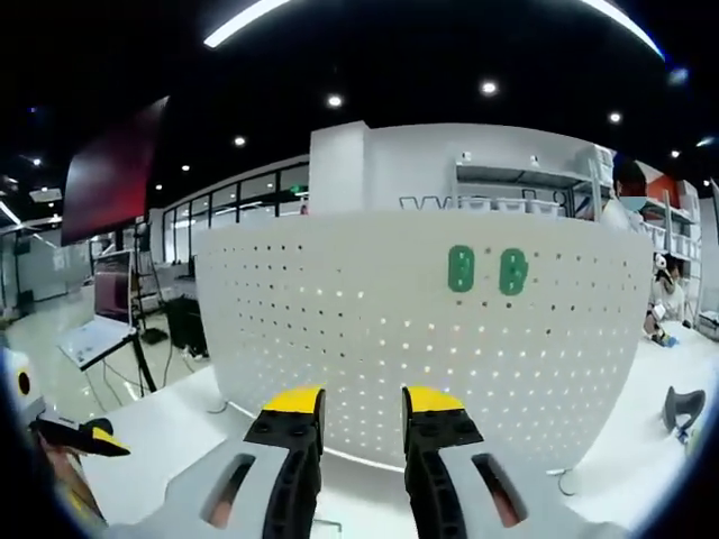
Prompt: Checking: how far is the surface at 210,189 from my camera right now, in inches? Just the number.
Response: 168.0

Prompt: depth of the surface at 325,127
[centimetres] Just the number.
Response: 278.7

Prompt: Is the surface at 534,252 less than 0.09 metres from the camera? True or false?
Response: false

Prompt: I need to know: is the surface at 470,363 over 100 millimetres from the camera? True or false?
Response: true

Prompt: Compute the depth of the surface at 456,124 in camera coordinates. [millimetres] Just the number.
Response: 2234

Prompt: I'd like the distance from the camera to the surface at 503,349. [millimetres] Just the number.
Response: 206

